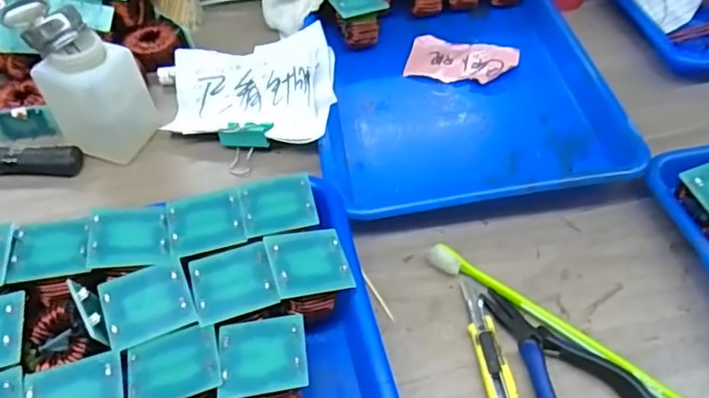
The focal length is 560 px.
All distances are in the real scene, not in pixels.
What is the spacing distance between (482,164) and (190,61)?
27.0cm

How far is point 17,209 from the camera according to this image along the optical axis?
448mm

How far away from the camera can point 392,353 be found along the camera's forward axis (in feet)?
1.180

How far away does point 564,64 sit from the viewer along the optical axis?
528 millimetres

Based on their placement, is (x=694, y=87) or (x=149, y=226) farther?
(x=694, y=87)

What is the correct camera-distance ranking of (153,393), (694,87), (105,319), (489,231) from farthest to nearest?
(694,87), (489,231), (105,319), (153,393)

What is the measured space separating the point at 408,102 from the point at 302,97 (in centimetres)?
10.3

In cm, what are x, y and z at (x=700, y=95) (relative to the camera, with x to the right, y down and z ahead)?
(34.1, -10.2, 53.0)

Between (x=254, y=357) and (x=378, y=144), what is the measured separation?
8.84 inches

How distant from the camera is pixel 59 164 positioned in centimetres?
45.8

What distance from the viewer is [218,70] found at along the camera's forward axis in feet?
1.674

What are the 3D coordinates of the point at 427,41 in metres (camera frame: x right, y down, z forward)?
(0.075, -0.159, 0.568)

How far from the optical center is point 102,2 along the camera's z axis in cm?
54.1

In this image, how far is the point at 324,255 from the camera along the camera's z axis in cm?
35.2

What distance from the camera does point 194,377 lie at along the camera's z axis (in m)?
0.302

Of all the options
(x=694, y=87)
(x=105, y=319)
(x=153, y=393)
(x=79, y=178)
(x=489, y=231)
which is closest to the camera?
(x=153, y=393)

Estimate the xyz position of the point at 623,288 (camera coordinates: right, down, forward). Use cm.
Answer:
(19.2, 6.3, 38.5)

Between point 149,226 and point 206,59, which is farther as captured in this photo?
point 206,59

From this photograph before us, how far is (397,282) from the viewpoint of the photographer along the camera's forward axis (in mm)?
393

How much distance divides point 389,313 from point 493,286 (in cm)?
7.4

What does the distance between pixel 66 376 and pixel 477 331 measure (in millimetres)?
237

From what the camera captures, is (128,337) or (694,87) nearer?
(128,337)

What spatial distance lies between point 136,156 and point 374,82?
0.218 metres
